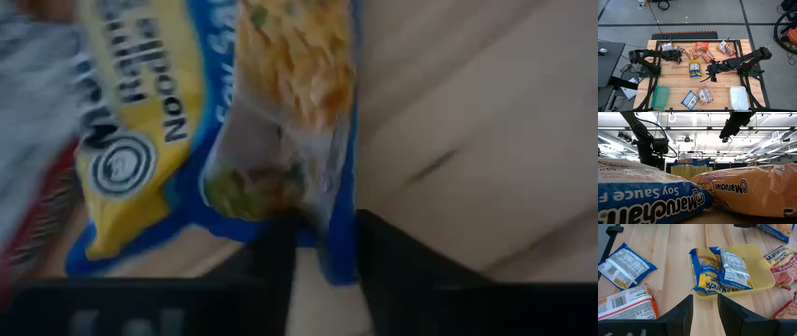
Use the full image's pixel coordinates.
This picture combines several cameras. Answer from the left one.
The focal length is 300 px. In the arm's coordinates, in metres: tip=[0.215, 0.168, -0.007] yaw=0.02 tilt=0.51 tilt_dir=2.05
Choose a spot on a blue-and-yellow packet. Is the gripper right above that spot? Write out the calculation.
Blue-and-yellow packet: at (224, 122)
Where the gripper would land: (328, 223)
Gap right in the image ≈ -0.031 m
Gap up in the image ≈ 0.035 m
Image right, in the arm's axes = (cos(yaw), sin(yaw)) = (cos(0.02), sin(0.02)) = (1.000, 0.020)
Image up, in the arm's axes = (-sin(yaw), cos(yaw)) = (-0.020, 1.000)
Move = gap right · image right + gap up · image up = -0.031 · (1.000, 0.020) + 0.035 · (-0.020, 1.000) = (-0.032, 0.034) m
Goal = tip + move = (0.215, 0.168) + (-0.032, 0.034) = (0.183, 0.202) m
Distance to move = √((-0.032)² + 0.034²) = 0.047 m
Lined up (within 0.02 m)? 0.047 ≥ 0.02, so no
